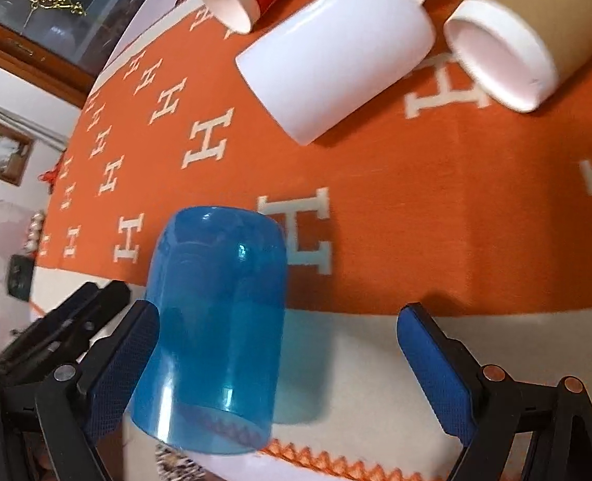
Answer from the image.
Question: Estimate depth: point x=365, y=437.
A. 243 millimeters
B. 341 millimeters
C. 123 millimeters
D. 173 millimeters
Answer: C

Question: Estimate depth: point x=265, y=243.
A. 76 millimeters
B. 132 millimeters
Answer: B

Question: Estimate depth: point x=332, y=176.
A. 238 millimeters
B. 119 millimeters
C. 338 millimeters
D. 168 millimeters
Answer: D

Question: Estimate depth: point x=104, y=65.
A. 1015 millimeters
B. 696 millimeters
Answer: A

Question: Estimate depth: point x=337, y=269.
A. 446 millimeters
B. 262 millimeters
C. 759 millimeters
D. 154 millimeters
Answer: D

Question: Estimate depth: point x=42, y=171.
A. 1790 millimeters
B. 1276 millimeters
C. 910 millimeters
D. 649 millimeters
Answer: B

